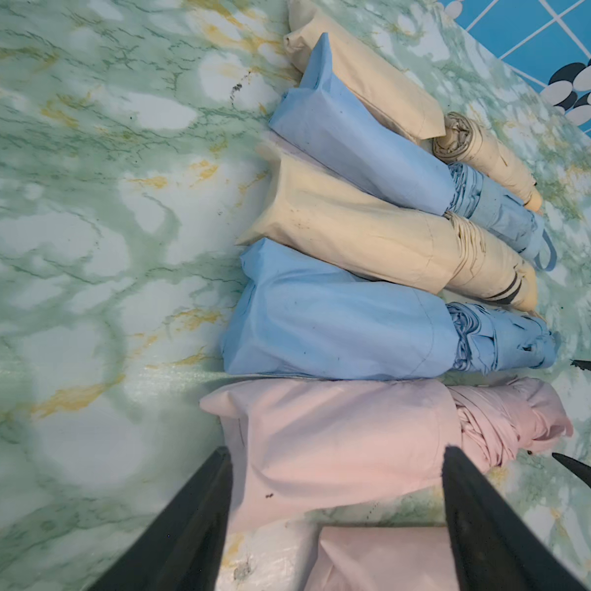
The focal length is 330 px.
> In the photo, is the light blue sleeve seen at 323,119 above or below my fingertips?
Above.
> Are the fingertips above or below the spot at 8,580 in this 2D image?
Above.
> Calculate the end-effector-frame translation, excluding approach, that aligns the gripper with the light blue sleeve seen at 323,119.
0.4 cm to the left, then 7.7 cm up.
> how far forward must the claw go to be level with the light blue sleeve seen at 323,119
About 18.5 cm.
